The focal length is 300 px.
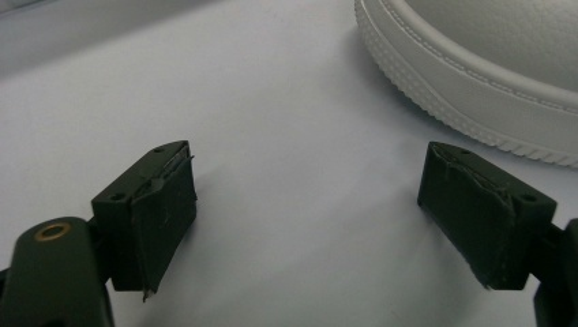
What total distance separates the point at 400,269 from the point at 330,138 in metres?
0.054

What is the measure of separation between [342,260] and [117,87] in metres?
0.117

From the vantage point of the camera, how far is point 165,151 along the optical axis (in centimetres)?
8.2

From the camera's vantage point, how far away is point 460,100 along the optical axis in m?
0.100

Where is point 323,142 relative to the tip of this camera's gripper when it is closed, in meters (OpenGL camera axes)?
(0.004, 0.010, -0.006)

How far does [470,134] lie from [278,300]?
8.9 cm

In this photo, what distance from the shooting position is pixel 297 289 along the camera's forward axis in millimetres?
94

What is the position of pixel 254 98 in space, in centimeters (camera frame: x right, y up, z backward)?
(-1.5, 2.8, -12.6)

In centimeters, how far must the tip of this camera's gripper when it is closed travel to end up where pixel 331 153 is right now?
1.0

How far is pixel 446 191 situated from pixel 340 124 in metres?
0.051

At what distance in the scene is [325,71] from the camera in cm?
13.4

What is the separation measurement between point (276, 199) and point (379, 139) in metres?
0.048

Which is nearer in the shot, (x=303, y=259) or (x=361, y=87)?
(x=303, y=259)

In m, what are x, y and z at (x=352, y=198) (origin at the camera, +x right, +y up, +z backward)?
(0.023, -0.013, -0.108)

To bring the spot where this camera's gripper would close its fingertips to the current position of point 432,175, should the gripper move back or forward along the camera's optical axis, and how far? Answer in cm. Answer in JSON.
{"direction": "back", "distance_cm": 2.4}

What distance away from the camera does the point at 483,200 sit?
0.070 m

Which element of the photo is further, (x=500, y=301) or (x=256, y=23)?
(x=256, y=23)

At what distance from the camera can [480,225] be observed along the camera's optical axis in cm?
7.1

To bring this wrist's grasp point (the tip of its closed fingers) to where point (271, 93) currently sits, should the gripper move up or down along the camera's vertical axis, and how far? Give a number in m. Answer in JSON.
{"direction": "up", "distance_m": 0.032}

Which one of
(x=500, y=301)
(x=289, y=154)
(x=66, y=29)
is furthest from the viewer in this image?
(x=66, y=29)

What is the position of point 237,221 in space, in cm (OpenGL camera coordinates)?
(-1.8, -2.0, -10.3)

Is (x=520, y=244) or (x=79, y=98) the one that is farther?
(x=79, y=98)

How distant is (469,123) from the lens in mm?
105

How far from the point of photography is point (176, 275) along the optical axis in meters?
0.095

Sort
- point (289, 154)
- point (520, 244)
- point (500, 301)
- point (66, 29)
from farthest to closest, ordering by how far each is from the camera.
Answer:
point (66, 29) → point (289, 154) → point (500, 301) → point (520, 244)

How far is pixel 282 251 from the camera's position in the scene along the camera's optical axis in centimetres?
9.9

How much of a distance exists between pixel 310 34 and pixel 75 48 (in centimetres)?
11.1
